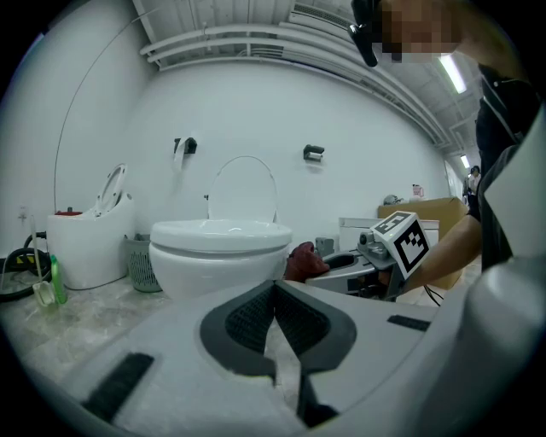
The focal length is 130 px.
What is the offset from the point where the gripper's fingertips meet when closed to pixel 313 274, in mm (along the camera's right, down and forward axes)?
(54, 32, 71)

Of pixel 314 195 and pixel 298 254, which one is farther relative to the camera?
pixel 314 195

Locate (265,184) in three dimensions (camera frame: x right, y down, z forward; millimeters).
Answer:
(-38, -180, 694)

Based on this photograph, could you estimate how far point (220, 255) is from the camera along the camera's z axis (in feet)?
0.49

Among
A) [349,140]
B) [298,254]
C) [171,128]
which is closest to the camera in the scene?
[298,254]

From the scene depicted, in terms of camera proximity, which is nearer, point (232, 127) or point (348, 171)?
point (232, 127)

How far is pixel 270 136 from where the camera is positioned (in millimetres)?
1059

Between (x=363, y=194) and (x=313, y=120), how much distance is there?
3.063 feet

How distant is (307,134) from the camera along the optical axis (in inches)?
43.83

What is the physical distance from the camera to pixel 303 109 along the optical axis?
44.18 inches

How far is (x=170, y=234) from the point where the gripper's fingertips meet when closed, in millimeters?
149

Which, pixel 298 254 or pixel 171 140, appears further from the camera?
pixel 171 140

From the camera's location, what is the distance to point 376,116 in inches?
51.16

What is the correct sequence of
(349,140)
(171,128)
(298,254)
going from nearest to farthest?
(298,254), (171,128), (349,140)

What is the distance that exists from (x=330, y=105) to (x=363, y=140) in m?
0.58

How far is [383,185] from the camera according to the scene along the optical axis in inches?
48.61

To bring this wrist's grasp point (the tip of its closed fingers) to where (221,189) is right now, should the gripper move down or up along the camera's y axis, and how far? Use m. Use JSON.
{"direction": "up", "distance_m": 0.200}

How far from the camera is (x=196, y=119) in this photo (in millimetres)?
968

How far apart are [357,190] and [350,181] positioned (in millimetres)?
130

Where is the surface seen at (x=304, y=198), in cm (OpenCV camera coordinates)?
(27.8, -16.5, 108.6)

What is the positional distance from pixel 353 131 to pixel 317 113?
1.566 ft

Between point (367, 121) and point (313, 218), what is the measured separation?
159.3 cm

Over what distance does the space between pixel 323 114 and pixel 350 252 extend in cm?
158.5

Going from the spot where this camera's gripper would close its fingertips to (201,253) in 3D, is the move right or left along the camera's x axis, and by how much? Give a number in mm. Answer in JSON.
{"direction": "left", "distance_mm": 94}

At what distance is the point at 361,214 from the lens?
46.00 inches

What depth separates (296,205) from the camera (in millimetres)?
1073

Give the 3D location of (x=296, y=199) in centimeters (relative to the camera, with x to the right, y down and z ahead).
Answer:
(20.1, -15.5, 107.5)
